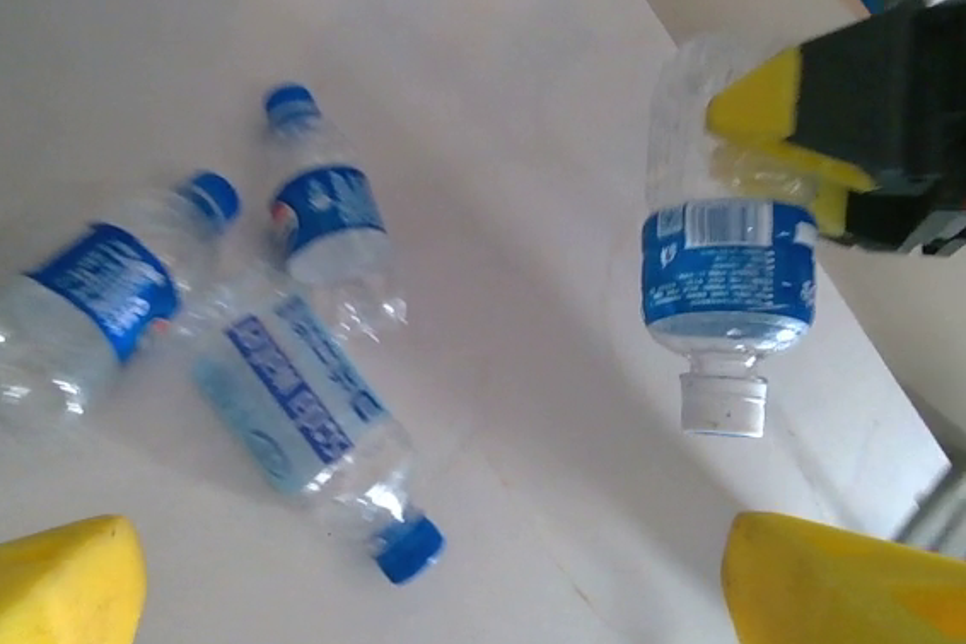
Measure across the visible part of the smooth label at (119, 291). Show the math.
Physical span ≈ 4.5 cm
Opposite edges: (70, 246), (152, 321)
Span in pixels = √((152 − 70)² + (321 − 246)²) = 111 px
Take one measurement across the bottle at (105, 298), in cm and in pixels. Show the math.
Physical span ≈ 5.0 cm
Opposite edges: (68, 247), (140, 346)
Span in pixels = √((140 − 68)² + (346 − 247)²) = 122 px
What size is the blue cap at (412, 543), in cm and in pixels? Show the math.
Physical span ≈ 3.2 cm
Opposite edges: (380, 568), (436, 526)
Span in pixels = √((436 − 380)² + (568 − 526)²) = 70 px
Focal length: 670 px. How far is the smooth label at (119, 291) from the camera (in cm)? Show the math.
Distance from the camera = focal length × physical span ÷ span in pixels = 670 × 4.5 ÷ 111 = 27.2 cm
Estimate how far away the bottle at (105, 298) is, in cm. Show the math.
Distance from the camera = focal length × physical span ÷ span in pixels = 670 × 5.0 ÷ 122 = 27.5 cm
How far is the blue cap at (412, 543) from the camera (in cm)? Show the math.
Distance from the camera = focal length × physical span ÷ span in pixels = 670 × 3.2 ÷ 70 = 30.6 cm
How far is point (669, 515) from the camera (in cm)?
43.2
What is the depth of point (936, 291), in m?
0.64
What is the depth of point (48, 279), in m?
0.27
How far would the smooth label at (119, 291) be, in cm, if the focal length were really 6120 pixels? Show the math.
Distance from the camera = focal length × physical span ÷ span in pixels = 6120 × 4.5 ÷ 111 = 248.1 cm
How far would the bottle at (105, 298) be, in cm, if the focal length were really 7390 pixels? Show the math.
Distance from the camera = focal length × physical span ÷ span in pixels = 7390 × 5.0 ÷ 122 = 302.9 cm
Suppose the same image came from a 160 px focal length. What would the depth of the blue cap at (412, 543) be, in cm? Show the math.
Distance from the camera = focal length × physical span ÷ span in pixels = 160 × 3.2 ÷ 70 = 7.3 cm
